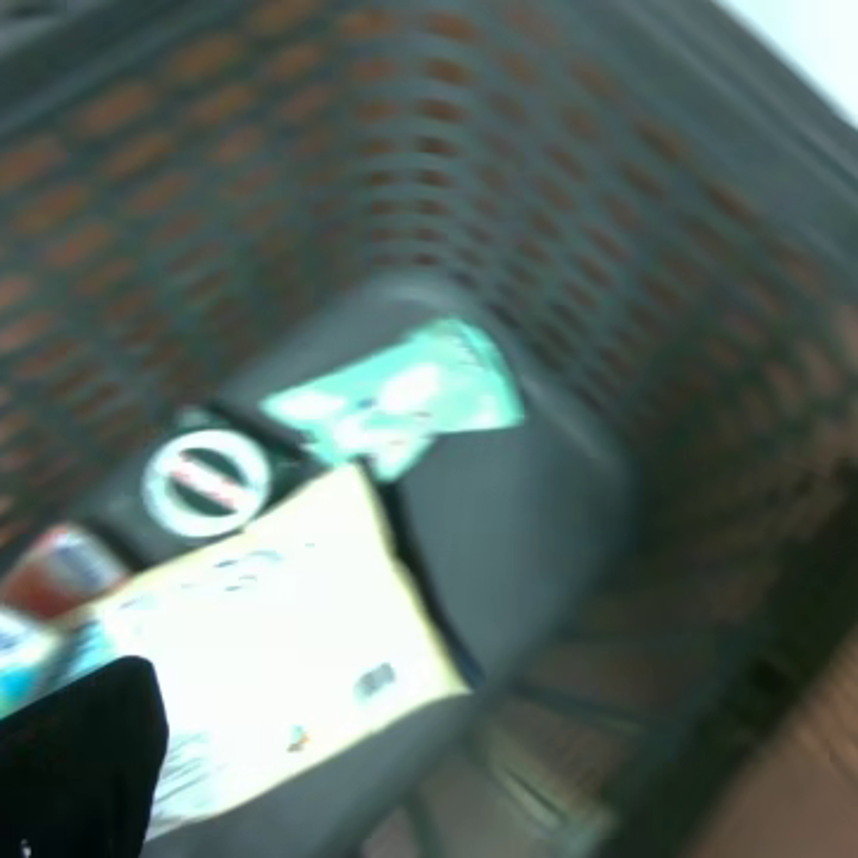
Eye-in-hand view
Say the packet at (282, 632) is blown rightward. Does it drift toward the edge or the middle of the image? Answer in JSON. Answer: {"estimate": "the middle"}
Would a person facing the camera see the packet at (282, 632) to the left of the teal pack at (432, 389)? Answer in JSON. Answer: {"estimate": "no"}
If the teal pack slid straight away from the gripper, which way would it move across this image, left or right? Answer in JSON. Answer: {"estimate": "left"}
